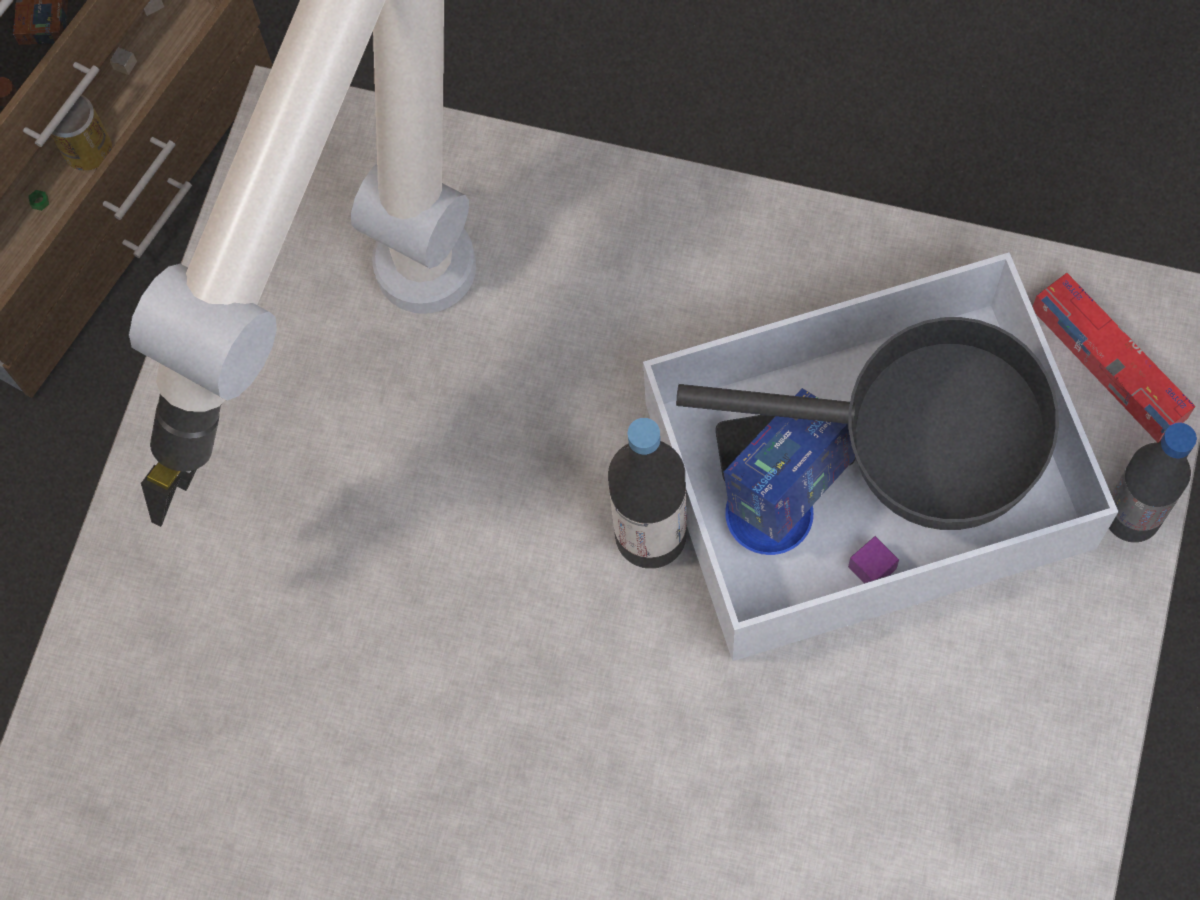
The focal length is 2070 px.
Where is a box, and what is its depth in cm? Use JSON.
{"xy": [1112, 356], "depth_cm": 219.5}
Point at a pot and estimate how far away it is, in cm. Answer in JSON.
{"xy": [934, 420], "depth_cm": 209.9}
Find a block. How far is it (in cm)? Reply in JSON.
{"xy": [873, 561], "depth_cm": 212.7}
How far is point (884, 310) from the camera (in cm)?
218.0
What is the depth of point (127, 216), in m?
3.102
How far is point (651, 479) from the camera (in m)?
1.969
